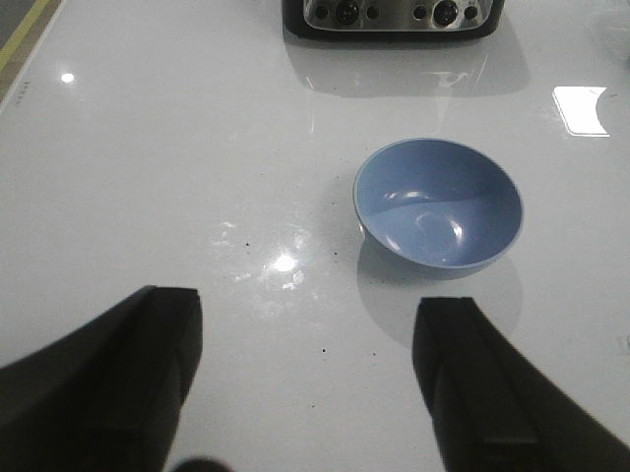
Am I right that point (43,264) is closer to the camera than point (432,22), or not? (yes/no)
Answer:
yes
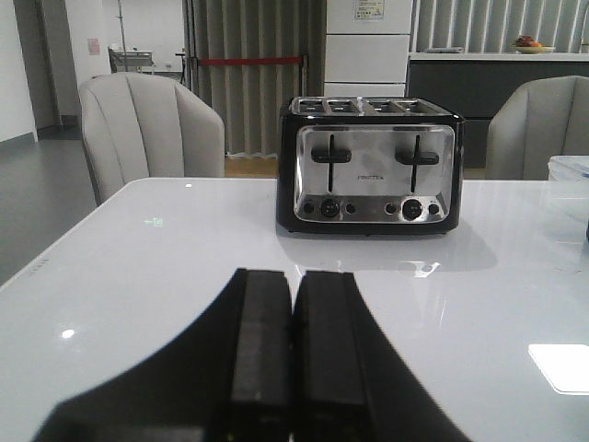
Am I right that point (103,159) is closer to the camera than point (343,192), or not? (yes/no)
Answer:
no
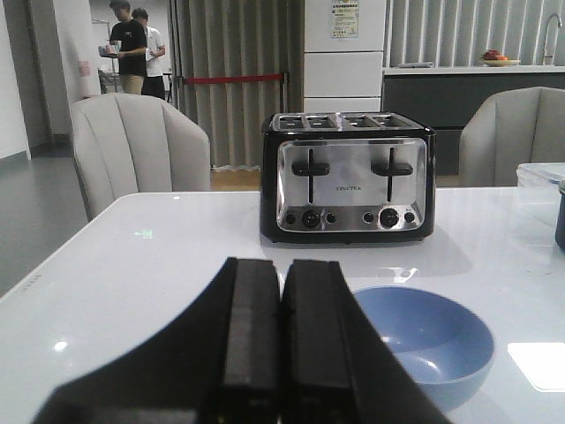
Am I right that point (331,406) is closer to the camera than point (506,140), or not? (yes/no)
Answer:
yes
